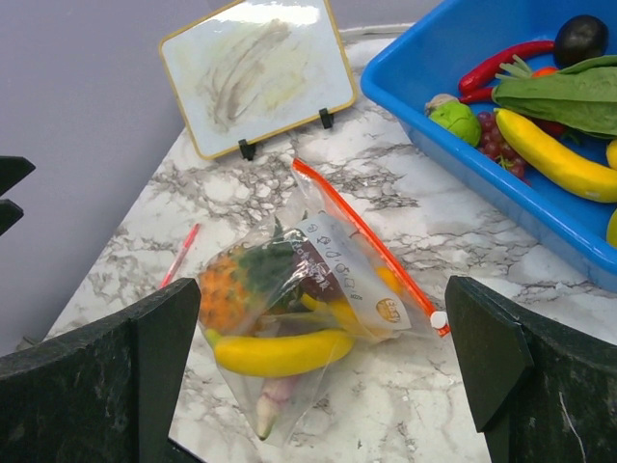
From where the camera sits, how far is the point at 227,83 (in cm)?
69.4

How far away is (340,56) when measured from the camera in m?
0.627

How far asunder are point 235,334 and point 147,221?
43.6cm

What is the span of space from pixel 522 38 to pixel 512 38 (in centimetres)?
1.7

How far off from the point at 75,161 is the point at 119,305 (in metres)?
0.273

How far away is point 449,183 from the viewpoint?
0.520 metres

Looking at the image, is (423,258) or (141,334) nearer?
(141,334)

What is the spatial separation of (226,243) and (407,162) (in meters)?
0.295

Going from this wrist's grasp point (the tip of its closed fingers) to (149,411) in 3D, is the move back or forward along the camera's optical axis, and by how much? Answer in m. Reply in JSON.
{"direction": "back", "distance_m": 0.037}

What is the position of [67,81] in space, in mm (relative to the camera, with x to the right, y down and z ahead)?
(-404, -253, 735)

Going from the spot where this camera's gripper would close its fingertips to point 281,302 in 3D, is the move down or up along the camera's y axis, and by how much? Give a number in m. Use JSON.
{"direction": "down", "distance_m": 0.046}

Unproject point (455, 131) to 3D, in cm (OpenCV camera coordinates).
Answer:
(17.4, -11.8, 48.2)

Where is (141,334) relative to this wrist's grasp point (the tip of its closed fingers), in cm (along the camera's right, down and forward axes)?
(-4.7, 0.6, -4.2)

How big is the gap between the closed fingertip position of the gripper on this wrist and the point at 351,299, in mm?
231

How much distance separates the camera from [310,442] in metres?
0.441

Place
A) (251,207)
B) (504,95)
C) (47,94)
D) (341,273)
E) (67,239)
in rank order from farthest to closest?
(67,239)
(47,94)
(251,207)
(504,95)
(341,273)

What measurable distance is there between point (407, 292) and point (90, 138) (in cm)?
65.5

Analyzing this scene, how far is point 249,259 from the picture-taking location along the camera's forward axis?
1.362 feet

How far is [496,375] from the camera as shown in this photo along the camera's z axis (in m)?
0.101

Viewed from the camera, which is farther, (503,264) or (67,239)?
(67,239)

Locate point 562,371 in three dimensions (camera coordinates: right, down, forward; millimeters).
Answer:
(46, 25, 71)

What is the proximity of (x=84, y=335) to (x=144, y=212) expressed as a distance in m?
0.731

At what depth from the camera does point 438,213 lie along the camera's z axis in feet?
1.659

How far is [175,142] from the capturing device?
33.76 inches

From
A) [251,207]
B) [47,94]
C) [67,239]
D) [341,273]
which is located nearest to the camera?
[341,273]

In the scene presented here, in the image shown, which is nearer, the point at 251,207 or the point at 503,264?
the point at 503,264

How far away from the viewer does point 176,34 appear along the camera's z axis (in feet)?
2.289
